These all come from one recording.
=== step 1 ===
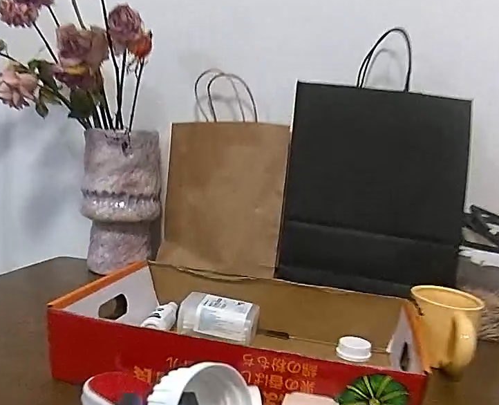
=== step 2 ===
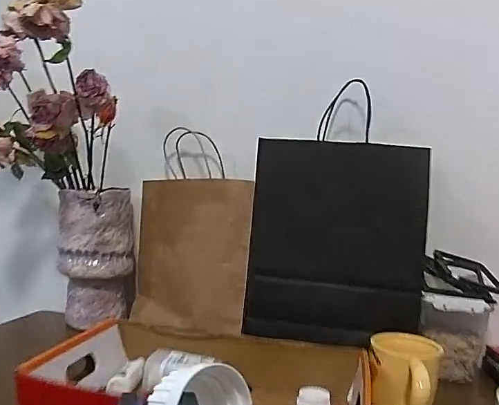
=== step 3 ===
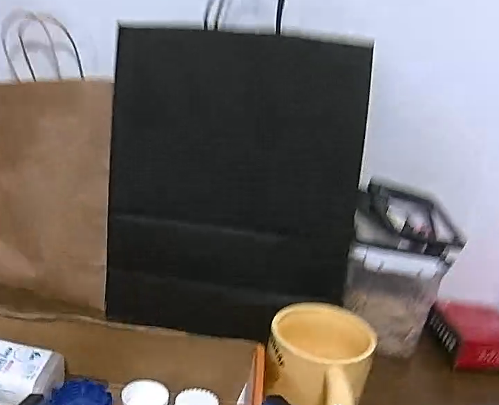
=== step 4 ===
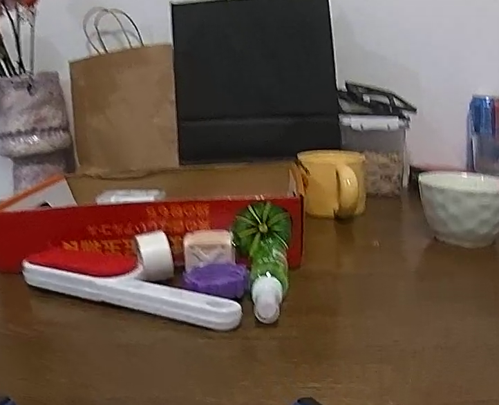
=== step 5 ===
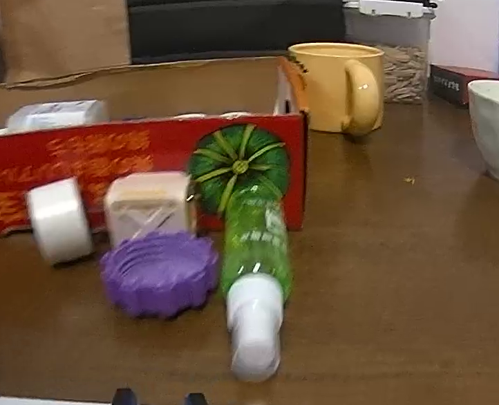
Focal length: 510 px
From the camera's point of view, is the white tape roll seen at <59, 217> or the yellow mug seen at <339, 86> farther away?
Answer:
Ranking the yellow mug seen at <339, 86> and the white tape roll seen at <59, 217> by depth, the farther comes out as the yellow mug.
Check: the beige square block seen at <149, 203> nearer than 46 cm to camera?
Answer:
yep
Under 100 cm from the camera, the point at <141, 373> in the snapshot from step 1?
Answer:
yep
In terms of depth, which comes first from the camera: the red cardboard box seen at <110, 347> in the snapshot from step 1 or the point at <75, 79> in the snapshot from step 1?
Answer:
Measured from the camera, the closer of the red cardboard box seen at <110, 347> in the snapshot from step 1 and the point at <75, 79> in the snapshot from step 1 is the red cardboard box seen at <110, 347> in the snapshot from step 1.
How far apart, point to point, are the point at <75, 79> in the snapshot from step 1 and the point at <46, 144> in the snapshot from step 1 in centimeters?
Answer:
The actual distance between the point at <75, 79> in the snapshot from step 1 and the point at <46, 144> in the snapshot from step 1 is close to 29.9 cm.
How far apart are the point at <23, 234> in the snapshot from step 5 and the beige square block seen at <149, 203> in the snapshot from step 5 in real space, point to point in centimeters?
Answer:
A straight line from the point at <23, 234> in the snapshot from step 5 to the beige square block seen at <149, 203> in the snapshot from step 5 would be 11.0 cm long.
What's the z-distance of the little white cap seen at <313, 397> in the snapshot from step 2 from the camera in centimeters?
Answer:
The photo places the little white cap seen at <313, 397> in the snapshot from step 2 at a depth of 56.9 cm.
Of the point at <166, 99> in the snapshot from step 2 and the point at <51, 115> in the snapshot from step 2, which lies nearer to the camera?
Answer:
In the comparison between the point at <166, 99> in the snapshot from step 2 and the point at <51, 115> in the snapshot from step 2, the closer to the camera is the point at <51, 115> in the snapshot from step 2.
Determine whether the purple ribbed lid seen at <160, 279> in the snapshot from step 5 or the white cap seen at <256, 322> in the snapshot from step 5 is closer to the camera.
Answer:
Between the purple ribbed lid seen at <160, 279> in the snapshot from step 5 and the white cap seen at <256, 322> in the snapshot from step 5, the lens is nearest to the white cap.
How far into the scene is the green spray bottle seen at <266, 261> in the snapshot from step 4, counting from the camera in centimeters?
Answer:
Seen from the camera, the green spray bottle seen at <266, 261> in the snapshot from step 4 lies at a depth of 42.4 cm.
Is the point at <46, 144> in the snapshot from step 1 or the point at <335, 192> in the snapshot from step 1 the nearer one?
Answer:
Comparing how far the point at <46, 144> in the snapshot from step 1 and the point at <335, 192> in the snapshot from step 1 are from the camera, the nearer is the point at <335, 192> in the snapshot from step 1.
